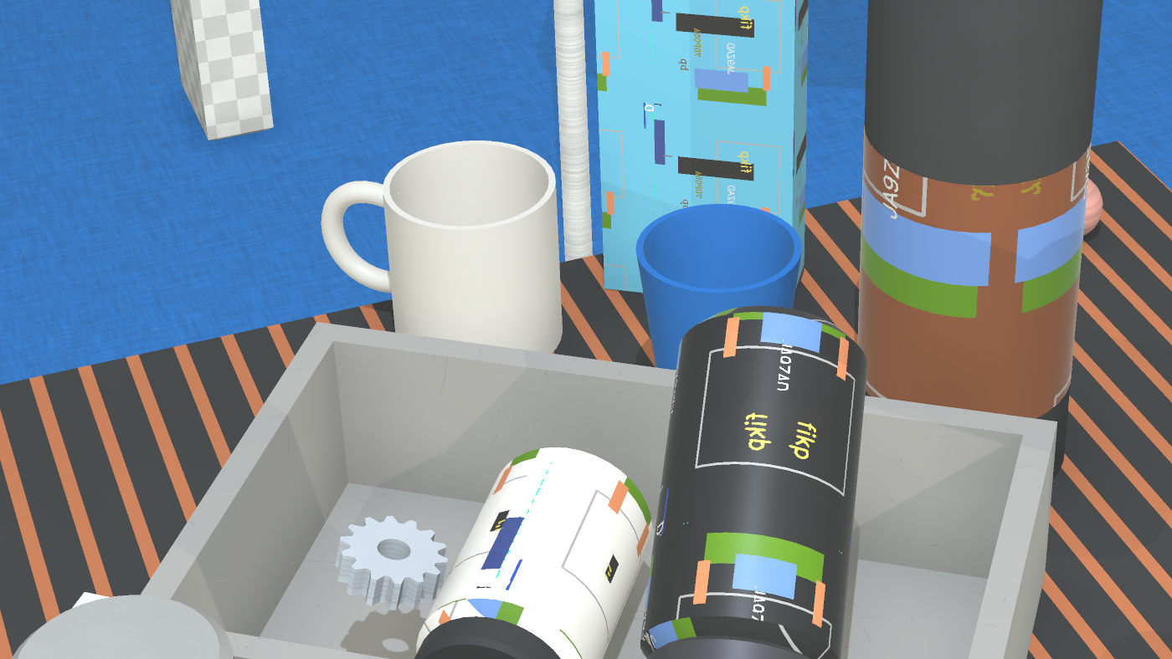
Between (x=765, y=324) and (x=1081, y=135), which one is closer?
(x=765, y=324)

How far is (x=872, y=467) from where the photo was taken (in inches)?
40.37

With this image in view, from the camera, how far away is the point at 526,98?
2980 mm

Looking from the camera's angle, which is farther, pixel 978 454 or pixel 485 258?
pixel 485 258

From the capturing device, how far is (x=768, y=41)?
3.720 ft

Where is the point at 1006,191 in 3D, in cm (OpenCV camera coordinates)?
(15.9, -5.2, 99.8)

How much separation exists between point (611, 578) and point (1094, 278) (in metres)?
0.352

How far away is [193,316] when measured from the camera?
2634mm

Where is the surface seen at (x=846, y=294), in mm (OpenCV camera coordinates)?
(120, -16, 1218)

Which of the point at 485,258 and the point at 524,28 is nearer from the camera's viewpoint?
the point at 485,258

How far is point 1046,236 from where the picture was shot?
1.016 metres

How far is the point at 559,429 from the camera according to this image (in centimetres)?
105.8

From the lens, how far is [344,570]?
0.961 metres

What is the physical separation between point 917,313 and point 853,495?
0.141 m

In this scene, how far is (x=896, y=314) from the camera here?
1.046 m

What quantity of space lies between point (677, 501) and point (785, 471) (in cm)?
3.9

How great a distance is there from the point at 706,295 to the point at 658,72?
13.3cm

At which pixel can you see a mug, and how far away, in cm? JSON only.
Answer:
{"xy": [463, 263], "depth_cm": 113.6}
